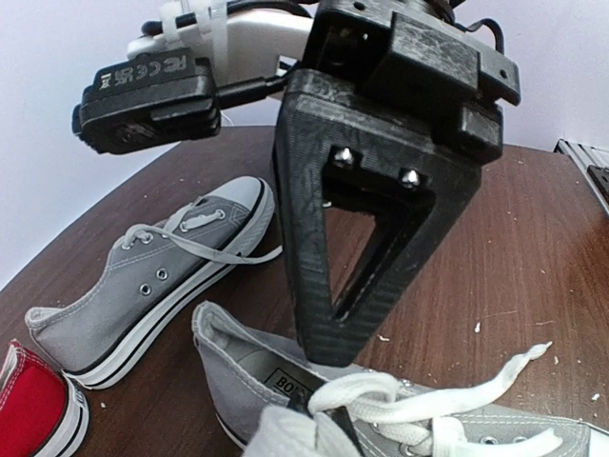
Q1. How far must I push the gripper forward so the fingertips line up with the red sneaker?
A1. 0.012 m.

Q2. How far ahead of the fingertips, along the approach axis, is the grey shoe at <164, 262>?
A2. 0.127 m.

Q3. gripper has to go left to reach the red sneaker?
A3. Yep.

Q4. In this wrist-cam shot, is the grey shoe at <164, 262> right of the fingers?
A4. Nope.

